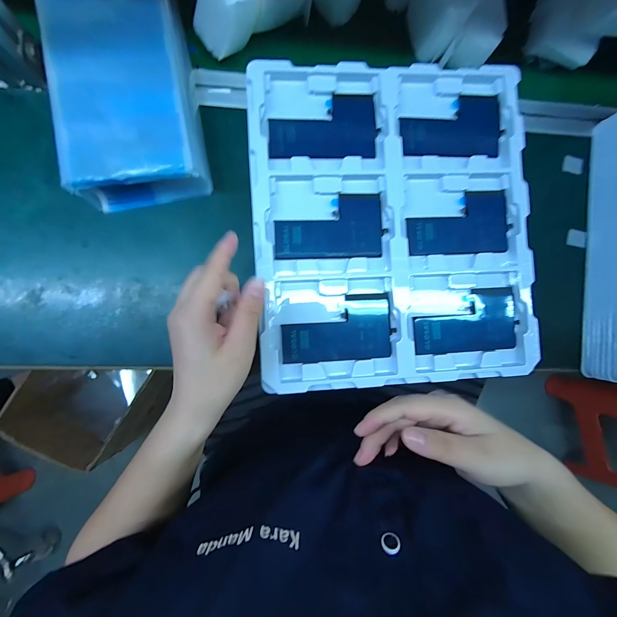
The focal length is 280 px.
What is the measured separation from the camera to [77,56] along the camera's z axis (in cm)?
27.5

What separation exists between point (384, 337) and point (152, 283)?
25.8 cm

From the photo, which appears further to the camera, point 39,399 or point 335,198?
point 39,399

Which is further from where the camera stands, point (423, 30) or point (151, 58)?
point (423, 30)

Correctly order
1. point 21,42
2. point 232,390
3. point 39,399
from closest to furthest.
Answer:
point 232,390
point 21,42
point 39,399

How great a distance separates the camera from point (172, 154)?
0.284 metres

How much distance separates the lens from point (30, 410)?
0.688 metres

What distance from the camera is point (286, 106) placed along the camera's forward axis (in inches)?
11.18

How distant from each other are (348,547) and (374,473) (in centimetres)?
6.1

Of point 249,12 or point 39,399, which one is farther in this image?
point 39,399

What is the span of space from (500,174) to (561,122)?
9.12 inches

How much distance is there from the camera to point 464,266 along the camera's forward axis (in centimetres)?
29.5

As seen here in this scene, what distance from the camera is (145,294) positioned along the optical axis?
12.31 inches

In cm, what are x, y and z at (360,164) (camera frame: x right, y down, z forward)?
(5.2, -14.6, 28.8)

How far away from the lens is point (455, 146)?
11.81 inches

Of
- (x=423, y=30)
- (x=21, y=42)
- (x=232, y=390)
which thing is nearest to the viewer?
(x=232, y=390)

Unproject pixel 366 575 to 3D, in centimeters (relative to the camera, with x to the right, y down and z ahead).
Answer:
(3.4, 15.9, 17.0)

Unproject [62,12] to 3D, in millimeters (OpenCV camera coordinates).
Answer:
(-237, -286, 274)

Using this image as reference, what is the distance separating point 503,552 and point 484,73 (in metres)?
0.431

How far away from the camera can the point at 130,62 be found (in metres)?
0.284

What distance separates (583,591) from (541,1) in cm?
60.0

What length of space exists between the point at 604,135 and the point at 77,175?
23.23 inches

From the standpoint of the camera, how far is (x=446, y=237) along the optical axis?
0.970 feet
